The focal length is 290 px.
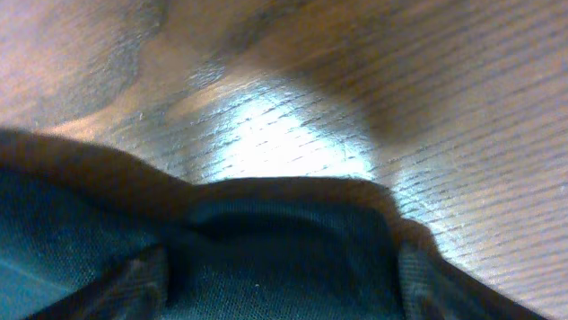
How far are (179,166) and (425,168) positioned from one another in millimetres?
85

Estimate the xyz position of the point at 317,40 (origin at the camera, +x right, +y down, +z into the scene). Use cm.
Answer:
(0.9, -3.3, 8.1)

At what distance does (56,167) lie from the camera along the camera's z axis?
0.359ft

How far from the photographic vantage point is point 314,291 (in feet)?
0.298

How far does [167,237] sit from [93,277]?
0.085 ft

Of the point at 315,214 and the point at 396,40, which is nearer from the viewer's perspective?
the point at 396,40

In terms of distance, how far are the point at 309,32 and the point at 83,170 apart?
0.316ft

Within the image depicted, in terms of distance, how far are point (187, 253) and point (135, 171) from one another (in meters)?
0.037

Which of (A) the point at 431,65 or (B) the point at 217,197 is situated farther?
(B) the point at 217,197

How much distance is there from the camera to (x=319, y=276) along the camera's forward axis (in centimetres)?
9.3

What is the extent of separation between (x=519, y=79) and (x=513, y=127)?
0.048 ft

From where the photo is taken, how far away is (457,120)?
88mm

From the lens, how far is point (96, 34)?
84mm

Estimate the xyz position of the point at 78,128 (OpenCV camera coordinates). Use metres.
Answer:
(-0.072, -0.011, 0.100)

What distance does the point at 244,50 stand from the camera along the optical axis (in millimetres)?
84

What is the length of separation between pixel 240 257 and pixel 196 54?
6.5cm

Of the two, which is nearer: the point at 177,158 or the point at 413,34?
the point at 413,34

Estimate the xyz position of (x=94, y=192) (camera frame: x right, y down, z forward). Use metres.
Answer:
(-0.075, 0.013, 0.114)

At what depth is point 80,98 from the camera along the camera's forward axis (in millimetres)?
95

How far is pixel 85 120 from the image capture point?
0.098 m

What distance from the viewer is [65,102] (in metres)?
0.096
